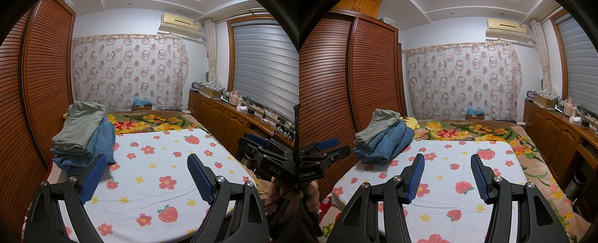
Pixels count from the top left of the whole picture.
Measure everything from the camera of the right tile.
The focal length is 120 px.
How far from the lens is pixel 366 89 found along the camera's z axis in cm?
82.7

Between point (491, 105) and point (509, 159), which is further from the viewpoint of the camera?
point (491, 105)

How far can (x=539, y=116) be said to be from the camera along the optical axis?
1.394 metres

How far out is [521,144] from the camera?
96.2 centimetres

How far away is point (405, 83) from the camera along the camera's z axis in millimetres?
2306

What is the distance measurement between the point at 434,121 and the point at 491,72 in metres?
1.356

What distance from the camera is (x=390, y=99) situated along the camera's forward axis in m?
1.206

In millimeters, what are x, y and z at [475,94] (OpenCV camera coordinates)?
(536, -639, 2098)

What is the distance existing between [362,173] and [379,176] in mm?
80

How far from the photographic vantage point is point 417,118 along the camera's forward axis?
8.411ft

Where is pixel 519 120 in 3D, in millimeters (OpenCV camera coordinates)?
(1422, -168, 2013)

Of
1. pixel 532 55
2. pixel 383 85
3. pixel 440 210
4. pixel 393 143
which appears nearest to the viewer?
pixel 440 210

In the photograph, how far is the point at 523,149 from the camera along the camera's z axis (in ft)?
2.882

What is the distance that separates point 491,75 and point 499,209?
2235 millimetres

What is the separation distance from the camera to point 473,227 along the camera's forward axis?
0.663 feet

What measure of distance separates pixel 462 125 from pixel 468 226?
1.280 meters
